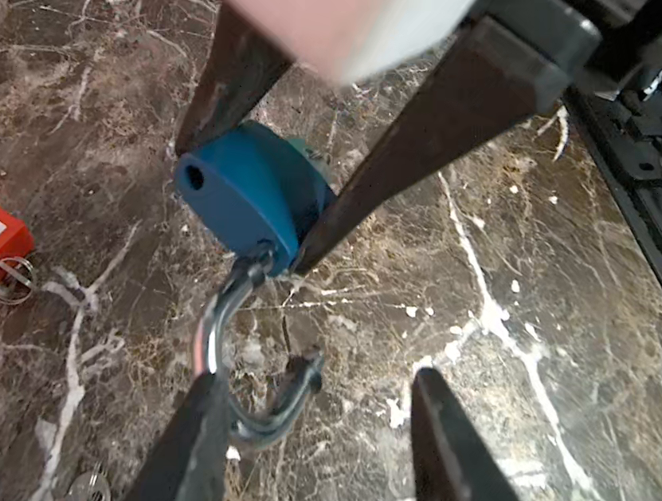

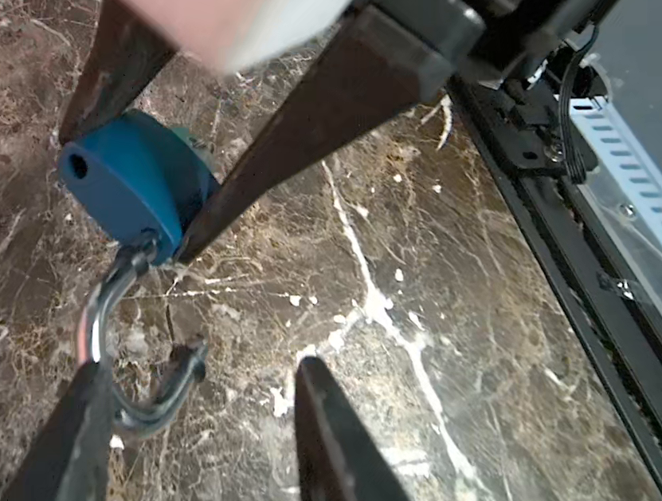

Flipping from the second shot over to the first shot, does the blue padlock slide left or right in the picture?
right
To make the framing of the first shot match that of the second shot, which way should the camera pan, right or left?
right
